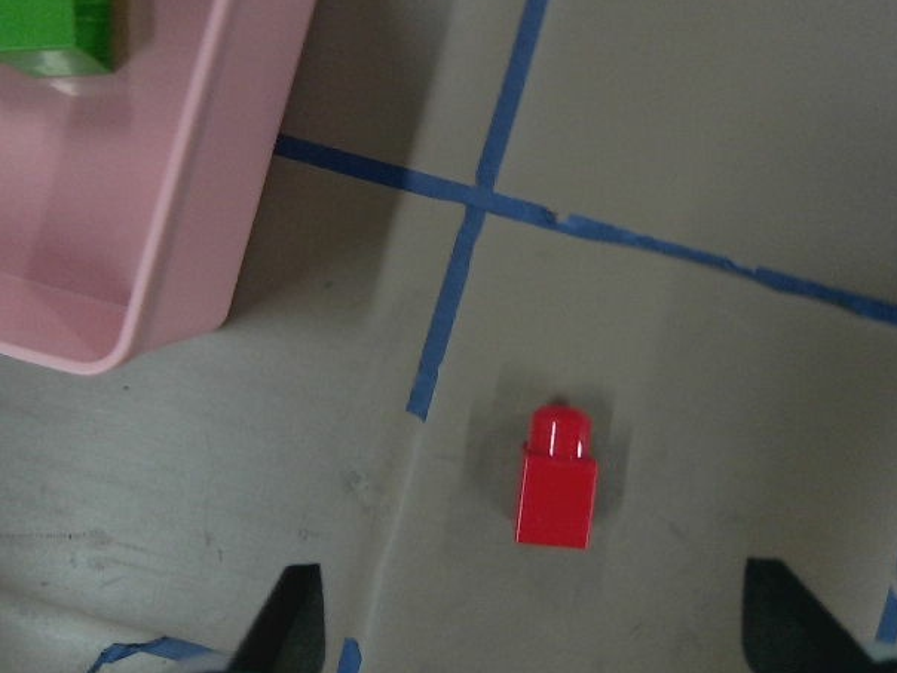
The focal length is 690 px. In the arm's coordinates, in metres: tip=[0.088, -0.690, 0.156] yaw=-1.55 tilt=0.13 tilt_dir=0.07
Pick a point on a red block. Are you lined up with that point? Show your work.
Red block: at (559, 470)
Spot straight below the gripper: (509, 469)
Offset right in the picture ≈ 0.020 m
Offset up in the picture ≈ 0.005 m
Picture right, in the arm's axes = (cos(yaw), sin(yaw)) = (cos(-1.55), sin(-1.55)) = (0.021, -1.000)
Picture up, in the arm's axes = (-sin(yaw), cos(yaw)) = (1.000, 0.021)
Move = offset right × picture right + offset up × picture up = 0.020 × (0.021, -1.000) + 0.005 × (1.000, 0.021) = (0.005, -0.020) m
Goal = tip + move = (0.088, -0.690) + (0.005, -0.020) = (0.093, -0.710) m
Length of the move = √(0.005² + (-0.020)²) = 0.021 m
Lined up (within 0.02 m)? 0.021 ≥ 0.02, so no
